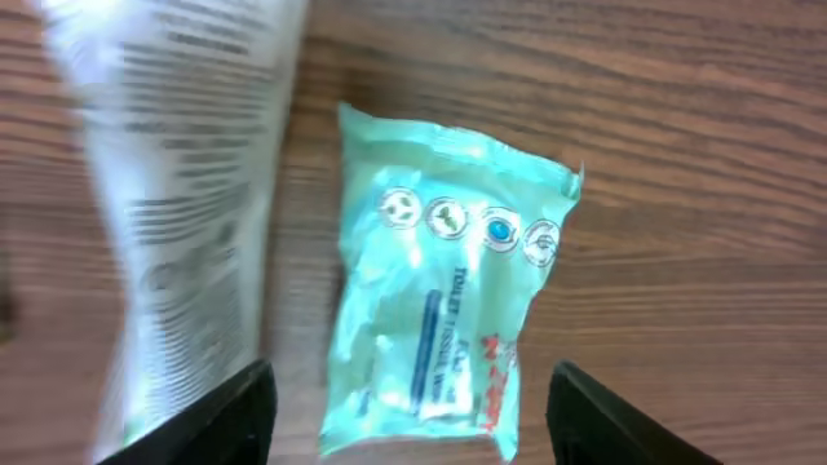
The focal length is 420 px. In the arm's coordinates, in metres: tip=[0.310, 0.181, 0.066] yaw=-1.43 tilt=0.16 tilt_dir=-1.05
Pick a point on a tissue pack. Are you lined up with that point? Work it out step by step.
Tissue pack: at (439, 310)
Spot straight below the gripper: (390, 297)
Error right in the image ≈ 0.016 m
Error up in the image ≈ -0.004 m
Image right, in the arm's axes = (cos(yaw), sin(yaw)) = (cos(-1.43), sin(-1.43)) = (0.140, -0.990)
Image up, in the arm's axes = (-sin(yaw), cos(yaw)) = (0.990, 0.140)
Move = error right · image right + error up · image up = 0.016 · (0.140, -0.990) + (-0.004) · (0.990, 0.140) = (-0.002, -0.016) m
New position = tip + move = (0.310, 0.181) + (-0.002, -0.016) = (0.308, 0.165) m
Length of the move = √((-0.002)² + (-0.016)²) = 0.016 m
Lined up (within 0.02 m)? 0.016 < 0.02, so yes
